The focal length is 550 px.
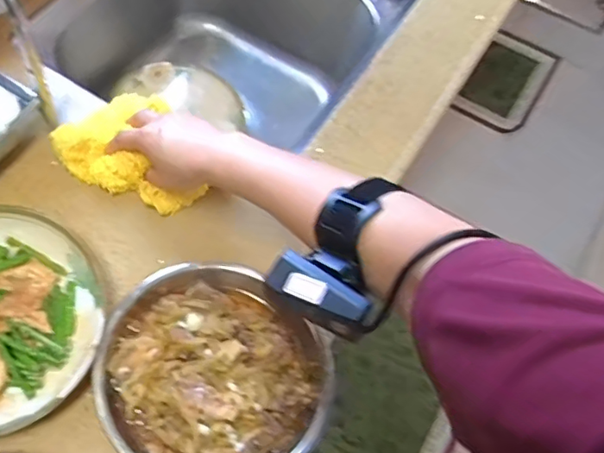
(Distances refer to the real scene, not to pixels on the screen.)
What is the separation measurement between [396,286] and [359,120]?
0.324 metres

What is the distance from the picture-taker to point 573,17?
190.1 cm

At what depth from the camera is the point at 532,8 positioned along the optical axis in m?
1.844

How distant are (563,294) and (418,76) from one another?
0.452 meters

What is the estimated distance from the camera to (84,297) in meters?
0.454

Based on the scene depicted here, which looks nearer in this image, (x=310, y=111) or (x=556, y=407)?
(x=556, y=407)

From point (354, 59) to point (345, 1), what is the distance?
0.080m

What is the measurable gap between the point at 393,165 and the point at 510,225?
1434 millimetres

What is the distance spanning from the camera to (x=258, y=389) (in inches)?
17.27

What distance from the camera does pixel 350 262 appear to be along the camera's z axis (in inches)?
14.44

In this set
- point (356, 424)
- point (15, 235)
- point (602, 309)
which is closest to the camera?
point (602, 309)

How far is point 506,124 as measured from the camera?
1746 millimetres

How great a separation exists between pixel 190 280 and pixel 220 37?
549 mm

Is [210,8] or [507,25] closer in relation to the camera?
[210,8]

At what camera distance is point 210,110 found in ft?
2.734

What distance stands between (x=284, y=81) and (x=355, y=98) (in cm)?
28.5

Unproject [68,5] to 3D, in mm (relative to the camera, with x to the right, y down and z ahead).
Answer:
(-369, -348, 841)

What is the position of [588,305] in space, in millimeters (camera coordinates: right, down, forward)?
(122, 36, 268)

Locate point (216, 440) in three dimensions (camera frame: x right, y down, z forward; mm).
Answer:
(-66, 164, 410)

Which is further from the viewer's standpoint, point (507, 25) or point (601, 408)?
point (507, 25)

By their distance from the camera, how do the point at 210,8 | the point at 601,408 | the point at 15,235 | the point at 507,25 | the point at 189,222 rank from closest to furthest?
the point at 601,408 → the point at 15,235 → the point at 189,222 → the point at 210,8 → the point at 507,25

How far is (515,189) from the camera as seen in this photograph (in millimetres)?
1875

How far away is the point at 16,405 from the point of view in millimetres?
402
